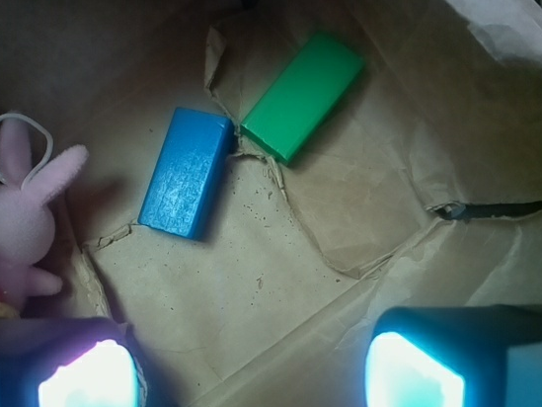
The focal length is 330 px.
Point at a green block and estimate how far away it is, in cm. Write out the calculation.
Location: (296, 104)
Endpoints: (261, 146), (342, 45)
Size in the image = √((342 - 261)² + (146 - 45)²) = 129 px
Physical size ≈ 6.5 cm
Depth = focal length × physical size / size in the image = 330 × 6.5 / 129 = 16.6 cm
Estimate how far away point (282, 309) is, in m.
0.161
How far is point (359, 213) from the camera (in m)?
0.165
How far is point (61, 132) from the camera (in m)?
0.184
